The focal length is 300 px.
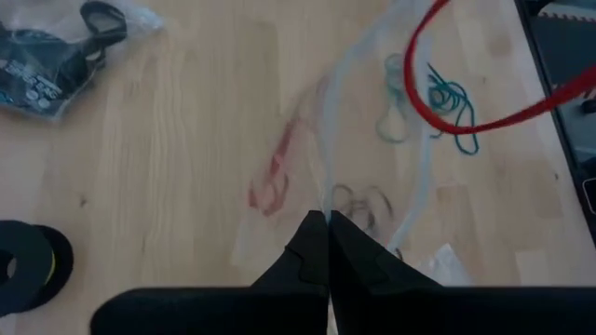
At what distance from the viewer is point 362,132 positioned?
34.0 cm

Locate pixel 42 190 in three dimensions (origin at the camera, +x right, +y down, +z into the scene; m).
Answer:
(-0.223, 0.017, 0.258)

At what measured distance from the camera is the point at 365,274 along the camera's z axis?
0.063m

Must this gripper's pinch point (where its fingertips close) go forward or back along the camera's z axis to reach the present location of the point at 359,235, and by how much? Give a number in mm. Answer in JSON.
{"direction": "back", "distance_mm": 27}

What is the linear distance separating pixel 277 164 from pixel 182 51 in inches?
6.33

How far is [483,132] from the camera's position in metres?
0.376

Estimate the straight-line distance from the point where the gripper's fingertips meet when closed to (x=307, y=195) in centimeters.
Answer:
18.4

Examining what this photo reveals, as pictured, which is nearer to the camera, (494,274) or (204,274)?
(204,274)

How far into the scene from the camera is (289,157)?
1.013 feet

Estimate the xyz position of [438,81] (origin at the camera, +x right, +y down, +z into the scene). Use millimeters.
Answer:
(176, -113, 382)

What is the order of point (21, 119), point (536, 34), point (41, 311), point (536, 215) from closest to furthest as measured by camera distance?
point (41, 311)
point (21, 119)
point (536, 215)
point (536, 34)

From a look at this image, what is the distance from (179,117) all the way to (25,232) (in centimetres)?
15.1

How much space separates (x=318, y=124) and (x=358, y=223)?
0.115 meters

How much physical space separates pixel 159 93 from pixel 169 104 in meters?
0.016

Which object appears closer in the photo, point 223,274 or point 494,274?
point 223,274

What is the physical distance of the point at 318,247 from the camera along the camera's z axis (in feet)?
0.246

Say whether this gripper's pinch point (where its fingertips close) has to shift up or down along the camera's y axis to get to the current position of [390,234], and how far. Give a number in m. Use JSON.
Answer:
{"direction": "down", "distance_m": 0.048}

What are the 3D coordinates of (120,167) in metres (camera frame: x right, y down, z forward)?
(-0.166, -0.003, 0.277)

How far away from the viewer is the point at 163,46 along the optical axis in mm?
320

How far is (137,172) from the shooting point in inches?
10.95

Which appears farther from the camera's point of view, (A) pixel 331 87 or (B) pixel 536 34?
(B) pixel 536 34

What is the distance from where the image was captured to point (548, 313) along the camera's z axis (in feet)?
0.119

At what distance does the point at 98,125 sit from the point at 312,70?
22.8cm

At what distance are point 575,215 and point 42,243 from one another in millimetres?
550

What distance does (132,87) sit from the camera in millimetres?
300

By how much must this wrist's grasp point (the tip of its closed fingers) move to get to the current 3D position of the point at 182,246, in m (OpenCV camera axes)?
(-0.115, 0.049, 0.159)

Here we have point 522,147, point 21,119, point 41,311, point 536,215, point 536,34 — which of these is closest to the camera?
point 41,311
